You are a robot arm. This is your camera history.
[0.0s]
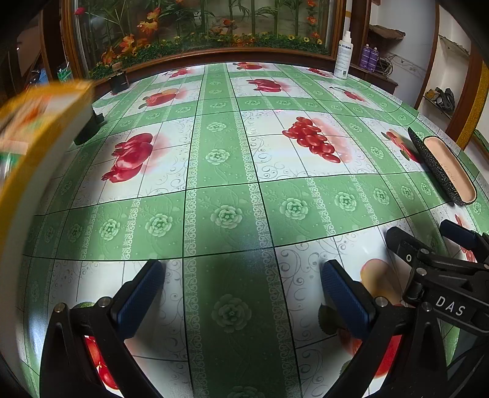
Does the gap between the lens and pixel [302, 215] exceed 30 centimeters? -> No.
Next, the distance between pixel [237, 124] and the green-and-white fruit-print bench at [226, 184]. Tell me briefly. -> Estimated: 9.8 centimeters.
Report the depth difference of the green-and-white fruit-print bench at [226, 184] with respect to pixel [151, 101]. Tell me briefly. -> Depth difference is -12.7 centimeters.
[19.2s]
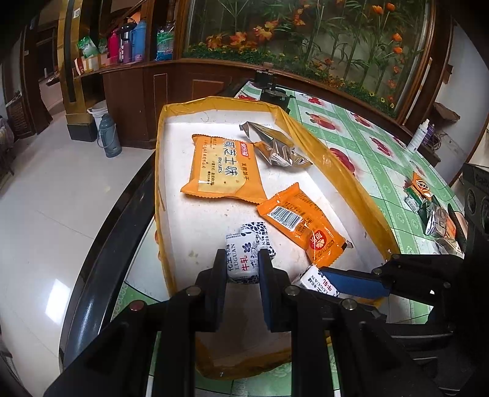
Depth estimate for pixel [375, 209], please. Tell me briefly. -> 15.5 centimeters or so.
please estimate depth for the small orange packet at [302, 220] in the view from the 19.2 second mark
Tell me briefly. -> It's about 16.1 centimeters away.
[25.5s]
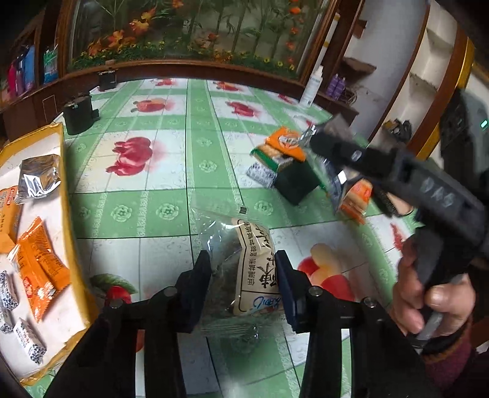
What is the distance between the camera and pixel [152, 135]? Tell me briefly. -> Estimated at 24.9 centimeters.
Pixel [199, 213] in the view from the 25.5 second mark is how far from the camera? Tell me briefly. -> 18.1 centimeters or so.
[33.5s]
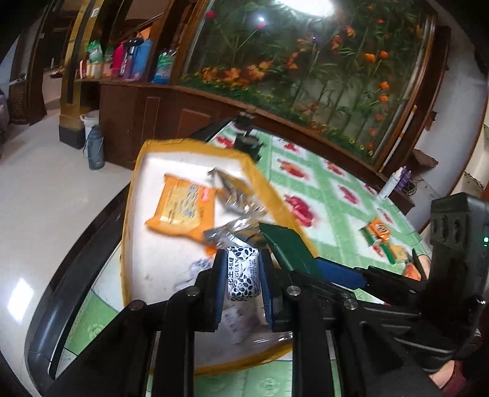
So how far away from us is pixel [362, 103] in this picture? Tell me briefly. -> The depth is 110.6 centimeters.
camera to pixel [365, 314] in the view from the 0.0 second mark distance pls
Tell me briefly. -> It's 5.6 centimeters away.
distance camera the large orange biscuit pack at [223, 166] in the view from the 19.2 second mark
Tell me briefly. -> It's 18.1 centimeters away.
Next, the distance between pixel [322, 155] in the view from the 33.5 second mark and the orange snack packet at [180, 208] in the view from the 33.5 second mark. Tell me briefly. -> It comes to 136.9 centimeters.
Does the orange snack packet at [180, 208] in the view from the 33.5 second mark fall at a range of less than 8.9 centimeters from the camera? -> No.
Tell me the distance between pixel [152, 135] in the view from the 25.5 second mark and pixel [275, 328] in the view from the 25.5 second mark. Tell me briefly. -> Estimated: 29.0 centimeters.
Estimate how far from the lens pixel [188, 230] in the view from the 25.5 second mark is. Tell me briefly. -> 16.7 centimeters or so.
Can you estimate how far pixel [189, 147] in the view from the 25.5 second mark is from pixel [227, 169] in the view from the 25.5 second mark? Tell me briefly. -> That's roughly 6.7 centimeters.
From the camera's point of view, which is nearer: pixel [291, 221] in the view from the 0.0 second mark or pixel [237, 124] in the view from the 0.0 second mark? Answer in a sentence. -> Pixel [291, 221] in the view from the 0.0 second mark is closer.
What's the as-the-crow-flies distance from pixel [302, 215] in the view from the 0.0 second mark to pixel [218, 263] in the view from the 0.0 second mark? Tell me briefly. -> About 7.1 centimeters, straight-line.
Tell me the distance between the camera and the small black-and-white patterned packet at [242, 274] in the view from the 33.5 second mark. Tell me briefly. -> It's roughly 11.1 centimeters from the lens.
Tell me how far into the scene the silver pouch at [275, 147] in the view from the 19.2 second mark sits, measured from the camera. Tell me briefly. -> Estimated at 20.7 centimeters.
